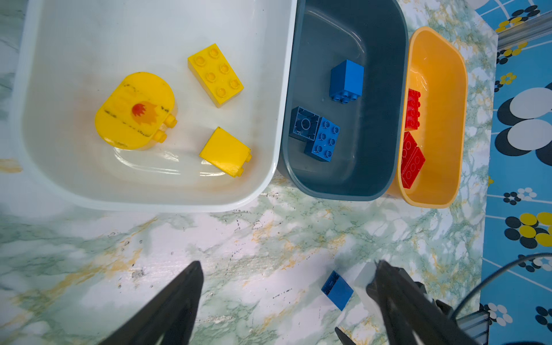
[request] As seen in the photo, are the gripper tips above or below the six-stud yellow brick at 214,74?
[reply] below
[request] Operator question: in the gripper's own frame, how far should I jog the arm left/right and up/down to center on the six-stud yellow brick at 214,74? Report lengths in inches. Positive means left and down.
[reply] [+2.7, -2.9]
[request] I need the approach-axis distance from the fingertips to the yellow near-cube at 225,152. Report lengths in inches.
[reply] 4.3
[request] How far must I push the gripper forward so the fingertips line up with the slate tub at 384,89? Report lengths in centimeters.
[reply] 22.4
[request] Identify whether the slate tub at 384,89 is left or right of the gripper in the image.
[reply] right
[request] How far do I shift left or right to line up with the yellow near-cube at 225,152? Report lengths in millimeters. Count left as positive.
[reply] +58
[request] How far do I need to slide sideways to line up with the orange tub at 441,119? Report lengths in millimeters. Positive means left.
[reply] -285
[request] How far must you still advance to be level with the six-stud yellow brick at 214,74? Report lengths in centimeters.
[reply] 14.5
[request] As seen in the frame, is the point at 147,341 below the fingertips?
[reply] yes
